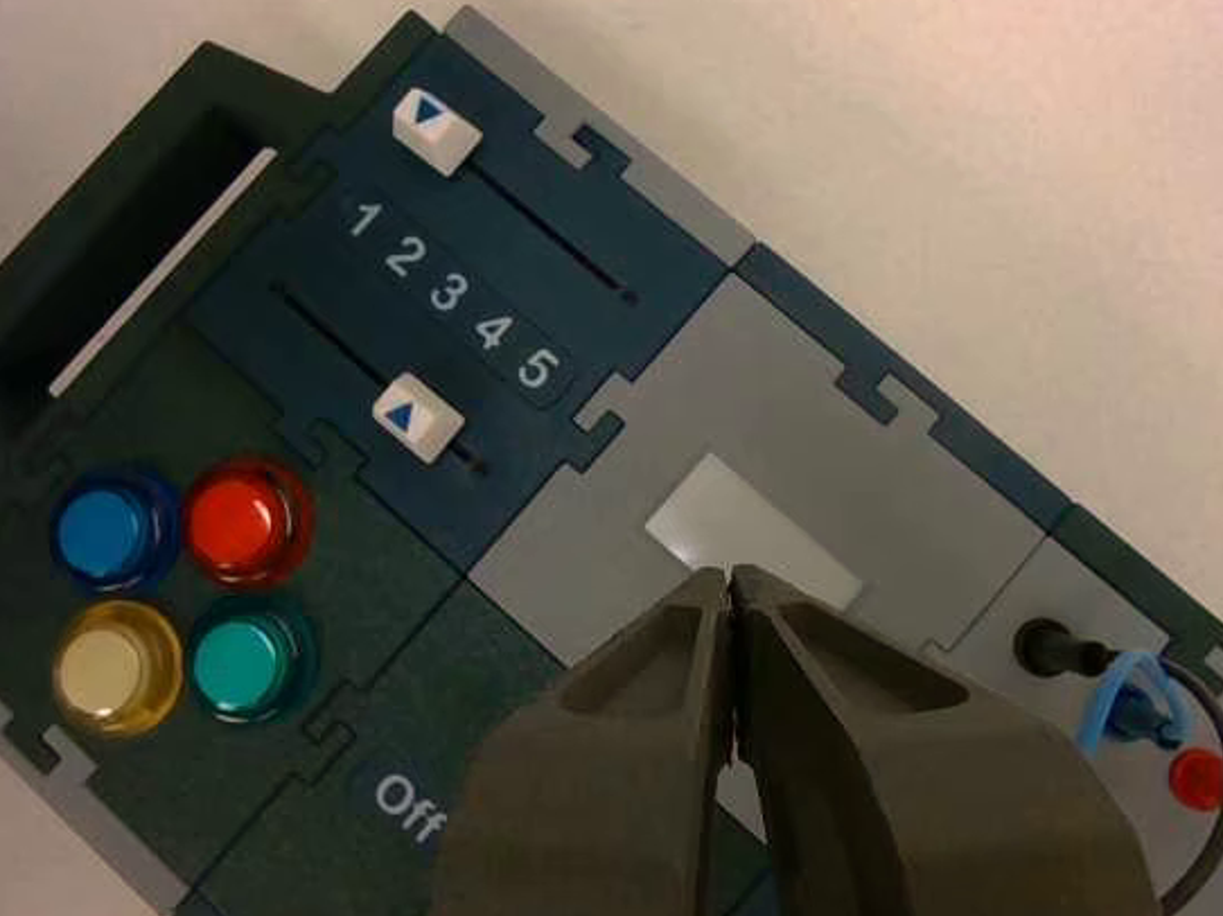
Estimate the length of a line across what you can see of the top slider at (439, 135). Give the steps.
Real size ≈ 2.0 cm
Edges: (397, 104), (467, 157)
Size in the image = √((467 − 397)² + (157 − 104)²) = 88 px
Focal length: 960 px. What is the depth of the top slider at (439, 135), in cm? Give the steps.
Depth = focal length × real size / size in the image = 960 × 2.0 / 88 = 21.8 cm
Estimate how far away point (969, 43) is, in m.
0.328
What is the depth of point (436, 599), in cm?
23.2
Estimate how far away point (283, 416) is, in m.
0.238
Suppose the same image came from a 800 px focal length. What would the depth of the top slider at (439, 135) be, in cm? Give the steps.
Depth = focal length × real size / size in the image = 800 × 2.0 / 88 = 18.2 cm
